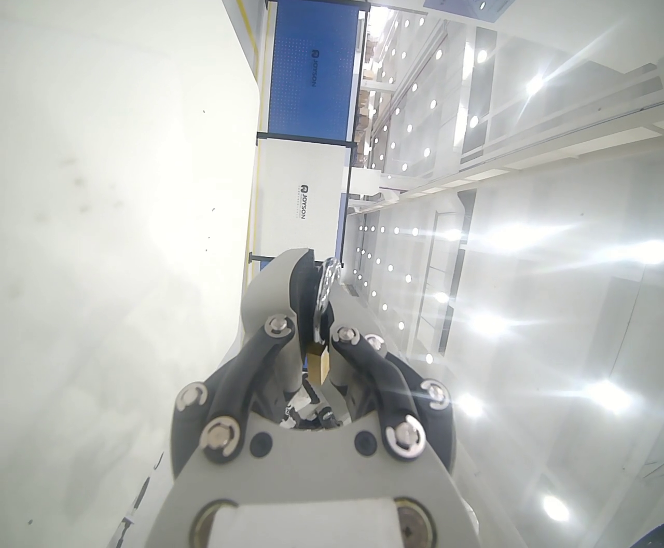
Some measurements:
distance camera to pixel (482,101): 4.37 m.
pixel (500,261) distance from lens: 3.85 m.
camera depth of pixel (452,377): 4.58 m.
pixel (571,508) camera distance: 2.48 m.
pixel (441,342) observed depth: 5.10 m.
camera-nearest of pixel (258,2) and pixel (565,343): Pixel (258,2).
